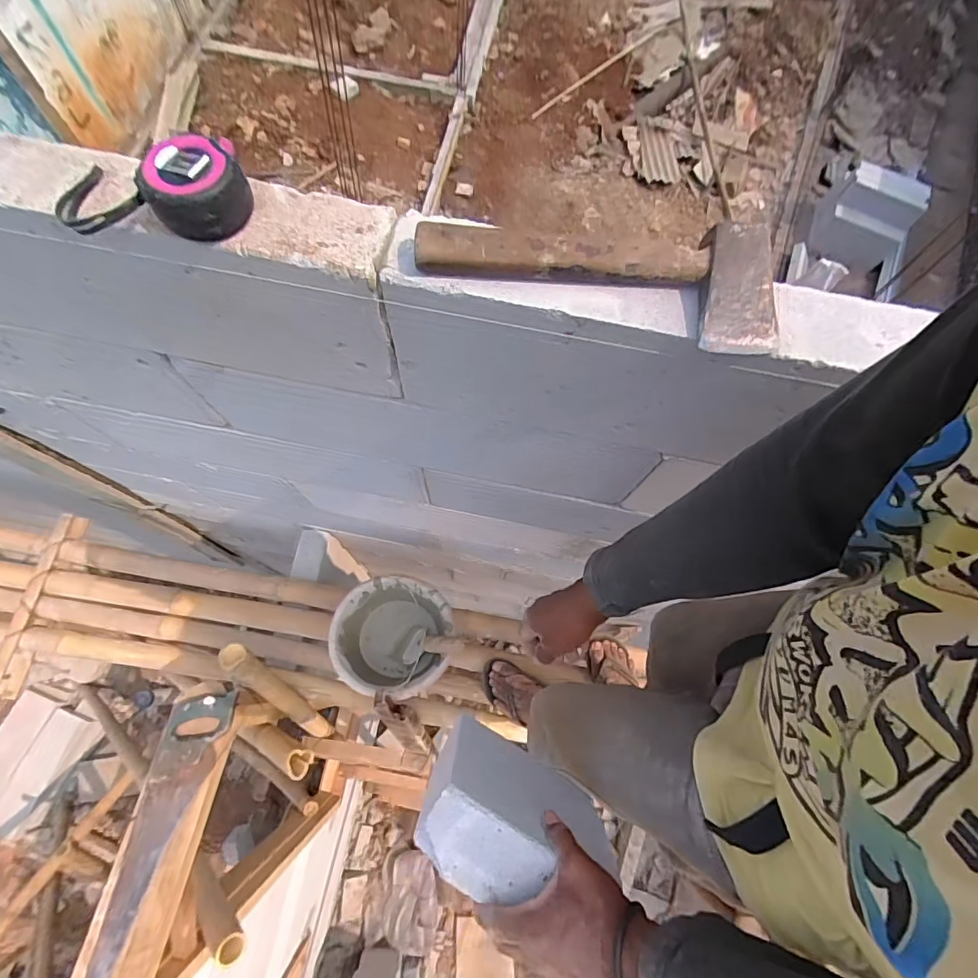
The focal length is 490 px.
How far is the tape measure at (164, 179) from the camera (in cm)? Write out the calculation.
Edge pixels: (56, 201), (252, 213)
Physical size: about 14.4 cm
Apparent size = sqrt((252 - 56)^2 + (213 - 201)^2) = 196 px
Depth = focal length * physical size / apparent size = 490 * 14.4 / 196 = 36.0 cm
